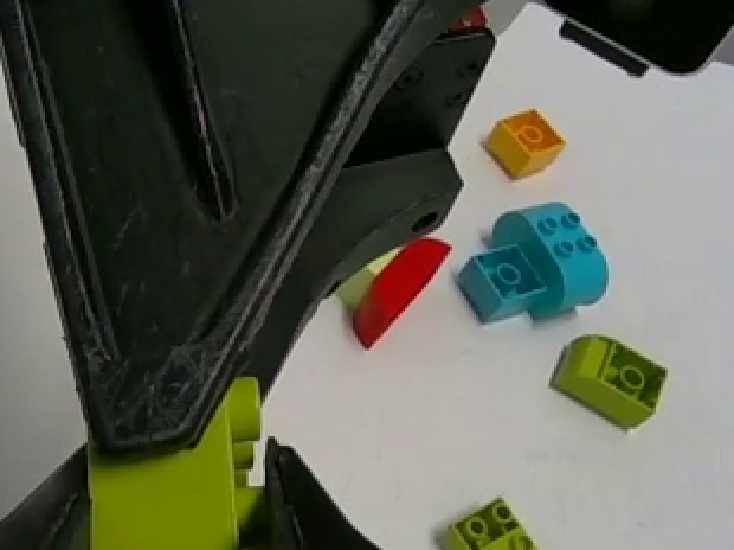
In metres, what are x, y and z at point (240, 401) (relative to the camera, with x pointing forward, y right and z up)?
(0.130, -0.018, -0.018)

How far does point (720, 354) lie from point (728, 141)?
194 millimetres

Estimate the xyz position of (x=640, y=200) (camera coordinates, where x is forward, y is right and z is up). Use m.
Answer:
(0.623, 0.170, 0.045)

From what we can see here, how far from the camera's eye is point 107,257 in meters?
0.120

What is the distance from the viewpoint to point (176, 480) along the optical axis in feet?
0.384

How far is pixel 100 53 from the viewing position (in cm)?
13.3

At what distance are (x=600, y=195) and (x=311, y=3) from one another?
491 millimetres

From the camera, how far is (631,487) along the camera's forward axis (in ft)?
1.590

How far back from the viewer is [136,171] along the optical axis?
0.415 ft

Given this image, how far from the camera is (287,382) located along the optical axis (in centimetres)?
45.1

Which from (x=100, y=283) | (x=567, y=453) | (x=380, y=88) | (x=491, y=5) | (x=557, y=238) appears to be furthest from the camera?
(x=557, y=238)

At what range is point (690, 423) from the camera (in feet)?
1.719

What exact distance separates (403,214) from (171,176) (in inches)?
4.02

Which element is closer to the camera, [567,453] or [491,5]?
[491,5]

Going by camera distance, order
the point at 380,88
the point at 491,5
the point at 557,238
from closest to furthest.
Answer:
the point at 380,88
the point at 491,5
the point at 557,238

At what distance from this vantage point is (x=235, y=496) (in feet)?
0.391

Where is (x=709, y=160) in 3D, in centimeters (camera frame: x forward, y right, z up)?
(67.2, 22.7, 7.5)

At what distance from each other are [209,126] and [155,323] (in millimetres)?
30

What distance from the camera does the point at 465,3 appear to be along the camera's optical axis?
15.6 cm

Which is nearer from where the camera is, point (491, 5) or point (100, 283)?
point (100, 283)

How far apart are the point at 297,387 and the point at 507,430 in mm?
111

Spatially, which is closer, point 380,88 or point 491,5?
point 380,88

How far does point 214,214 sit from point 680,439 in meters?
0.441
